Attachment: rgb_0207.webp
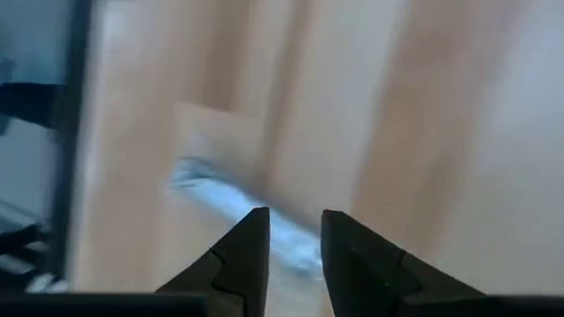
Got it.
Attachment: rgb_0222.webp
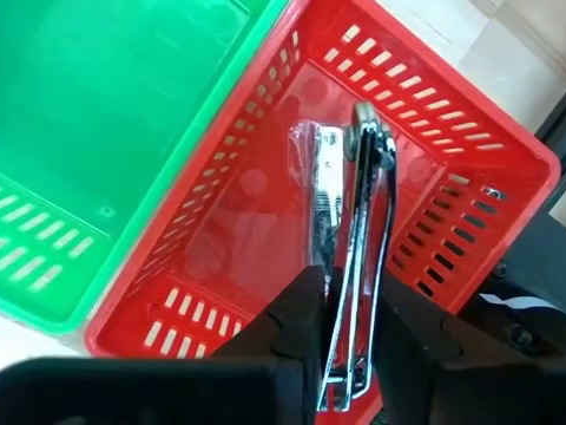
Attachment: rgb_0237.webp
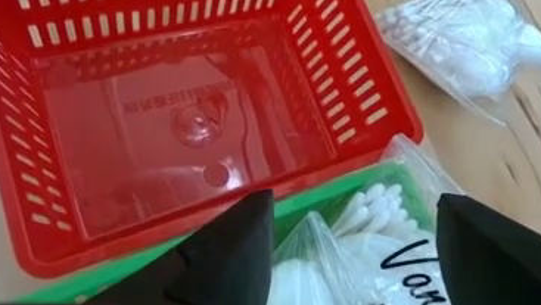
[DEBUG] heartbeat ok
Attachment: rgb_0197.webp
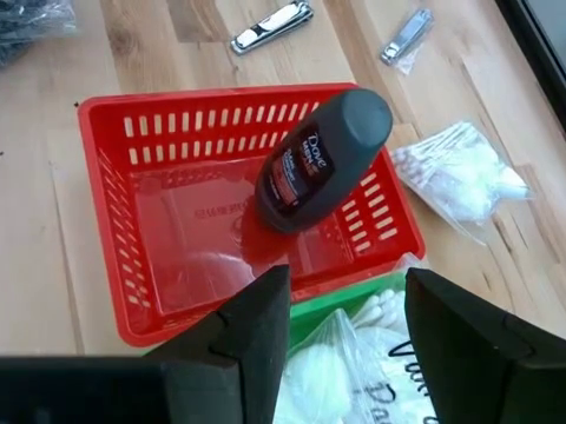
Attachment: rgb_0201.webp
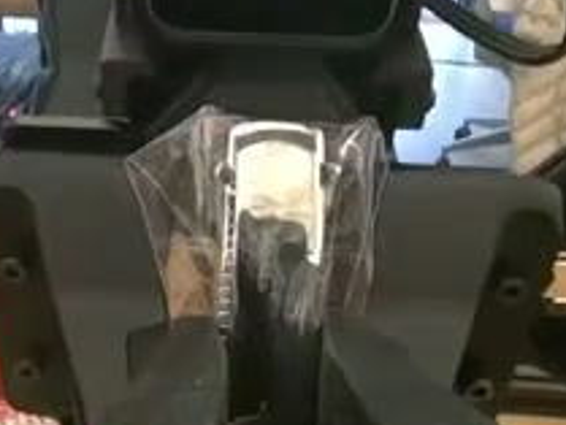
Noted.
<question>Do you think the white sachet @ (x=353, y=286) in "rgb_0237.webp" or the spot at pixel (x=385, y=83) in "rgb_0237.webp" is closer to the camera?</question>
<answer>the white sachet @ (x=353, y=286) in "rgb_0237.webp"</answer>
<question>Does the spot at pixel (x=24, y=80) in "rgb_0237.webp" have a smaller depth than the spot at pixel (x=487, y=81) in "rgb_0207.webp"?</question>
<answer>no</answer>
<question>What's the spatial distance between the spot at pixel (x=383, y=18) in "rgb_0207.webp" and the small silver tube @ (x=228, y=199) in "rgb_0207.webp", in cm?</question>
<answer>10.1 cm</answer>
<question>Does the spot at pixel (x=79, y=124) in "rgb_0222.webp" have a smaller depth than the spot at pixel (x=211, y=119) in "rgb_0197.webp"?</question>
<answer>yes</answer>
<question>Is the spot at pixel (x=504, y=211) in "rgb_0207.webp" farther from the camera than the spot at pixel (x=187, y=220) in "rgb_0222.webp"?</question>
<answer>no</answer>
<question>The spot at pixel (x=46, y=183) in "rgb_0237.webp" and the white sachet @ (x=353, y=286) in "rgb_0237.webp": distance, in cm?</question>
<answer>12.0 cm</answer>
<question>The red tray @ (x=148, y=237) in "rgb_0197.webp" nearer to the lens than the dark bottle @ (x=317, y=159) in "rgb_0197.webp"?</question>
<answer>no</answer>
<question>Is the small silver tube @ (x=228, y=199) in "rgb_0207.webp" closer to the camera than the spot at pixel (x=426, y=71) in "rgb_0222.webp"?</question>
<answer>no</answer>
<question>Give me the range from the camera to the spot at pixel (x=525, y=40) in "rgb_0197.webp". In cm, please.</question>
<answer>39.1 cm</answer>
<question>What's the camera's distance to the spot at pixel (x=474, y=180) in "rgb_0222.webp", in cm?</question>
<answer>16.7 cm</answer>
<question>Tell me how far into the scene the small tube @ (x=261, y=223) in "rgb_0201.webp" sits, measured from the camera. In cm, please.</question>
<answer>10.2 cm</answer>
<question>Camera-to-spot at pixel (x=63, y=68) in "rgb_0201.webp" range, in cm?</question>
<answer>45.9 cm</answer>
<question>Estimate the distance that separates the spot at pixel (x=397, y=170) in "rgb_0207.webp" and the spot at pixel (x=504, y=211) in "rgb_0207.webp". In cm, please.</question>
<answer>4.2 cm</answer>
